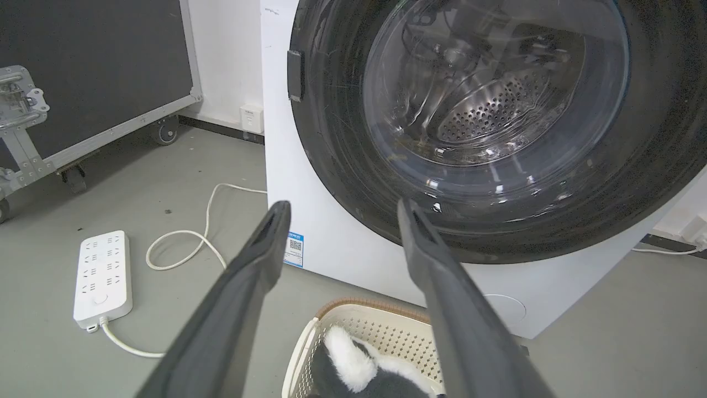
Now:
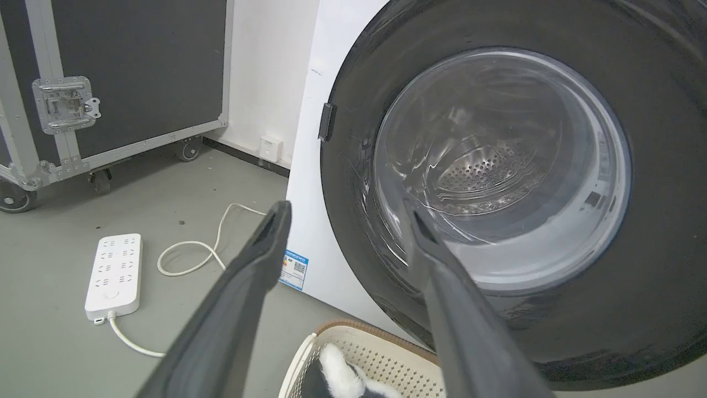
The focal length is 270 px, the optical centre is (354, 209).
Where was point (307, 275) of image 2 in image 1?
[305, 252]
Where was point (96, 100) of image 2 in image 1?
[38, 91]
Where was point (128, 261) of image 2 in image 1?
[114, 261]
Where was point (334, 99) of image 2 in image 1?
[301, 44]
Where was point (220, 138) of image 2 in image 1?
[197, 115]
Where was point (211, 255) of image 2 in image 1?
[202, 243]
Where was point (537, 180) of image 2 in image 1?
[555, 115]
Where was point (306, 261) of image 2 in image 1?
[301, 237]
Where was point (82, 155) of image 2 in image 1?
[41, 155]
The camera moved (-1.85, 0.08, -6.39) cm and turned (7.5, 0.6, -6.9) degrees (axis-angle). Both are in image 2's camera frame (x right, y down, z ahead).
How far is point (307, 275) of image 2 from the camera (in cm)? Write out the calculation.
In image 1: (305, 252)
Lens distortion: small
Without the rotation = (305, 252) rotated by (-7.5, -0.6, 6.9) degrees = (293, 283)
Disparity in x = 293 - 307 = -14 px
Pixels from centre = 293 - 354 = -61 px
Depth = (focal length * move right - pixels from centre * move ahead) / disparity = (270 * (-1.85) - (-61) * (-6.39)) / (-14) = (-499.5 - 389.79) / (-14) = -889.29 / (-14) = 63.5 cm
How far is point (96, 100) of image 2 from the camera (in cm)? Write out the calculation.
In image 1: (38, 91)
Lens distortion: too large to triangulate
Depth: about 65.0 cm
